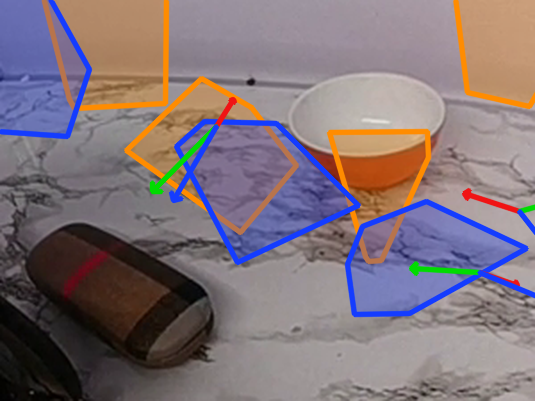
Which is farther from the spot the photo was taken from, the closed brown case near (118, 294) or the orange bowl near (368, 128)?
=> The orange bowl
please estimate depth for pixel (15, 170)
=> 59.5 cm
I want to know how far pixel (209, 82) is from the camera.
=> 68.1 cm
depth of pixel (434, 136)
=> 41.7 cm
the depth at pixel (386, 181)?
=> 44.0 cm
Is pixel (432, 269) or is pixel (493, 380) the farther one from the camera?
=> Pixel (432, 269)
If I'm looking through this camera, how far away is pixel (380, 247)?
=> 41.7 cm
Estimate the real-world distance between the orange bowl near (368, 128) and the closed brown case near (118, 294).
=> 24.1 cm
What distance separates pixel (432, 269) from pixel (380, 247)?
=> 4.1 cm
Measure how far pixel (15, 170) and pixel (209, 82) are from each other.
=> 23.3 cm
